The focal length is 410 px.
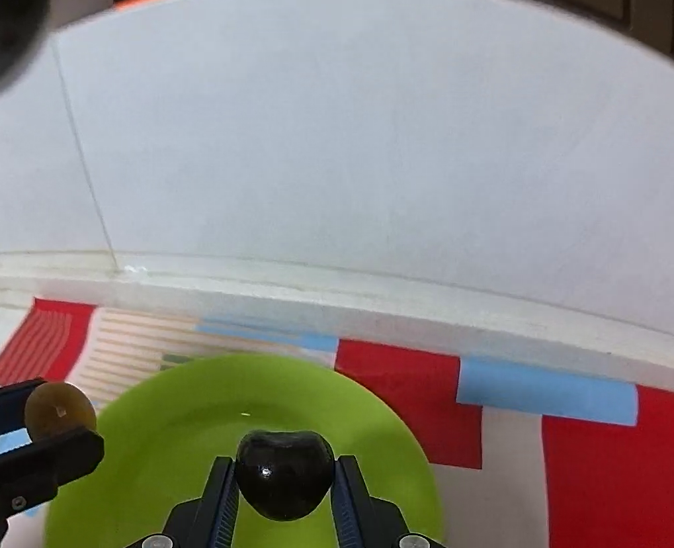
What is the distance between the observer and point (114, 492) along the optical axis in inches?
7.26

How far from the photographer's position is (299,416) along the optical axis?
236 millimetres

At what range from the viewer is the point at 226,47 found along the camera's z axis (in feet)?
0.65

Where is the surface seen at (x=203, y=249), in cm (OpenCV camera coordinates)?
(-9.6, -2.0, 28.5)

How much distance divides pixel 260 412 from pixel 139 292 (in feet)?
0.48

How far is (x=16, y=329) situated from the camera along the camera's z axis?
11.29 inches

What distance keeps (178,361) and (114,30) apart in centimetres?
23.6

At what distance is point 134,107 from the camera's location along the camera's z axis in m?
0.22

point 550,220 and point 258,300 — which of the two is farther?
point 258,300

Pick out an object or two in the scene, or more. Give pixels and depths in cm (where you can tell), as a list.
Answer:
- brown fruit (59, 411): 11.0 cm
- colourful patchwork mat (628, 499)

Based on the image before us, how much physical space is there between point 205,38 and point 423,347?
24.1 centimetres

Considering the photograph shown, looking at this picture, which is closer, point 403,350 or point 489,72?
point 489,72

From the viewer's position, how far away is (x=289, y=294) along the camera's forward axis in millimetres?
283

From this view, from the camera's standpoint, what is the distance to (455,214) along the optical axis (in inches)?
9.41

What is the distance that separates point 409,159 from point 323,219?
0.07 meters

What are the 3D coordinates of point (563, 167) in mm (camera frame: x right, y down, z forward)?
(131, -67, 205)

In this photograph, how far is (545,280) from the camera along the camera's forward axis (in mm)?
251

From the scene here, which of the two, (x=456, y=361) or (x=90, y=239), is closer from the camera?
(x=456, y=361)
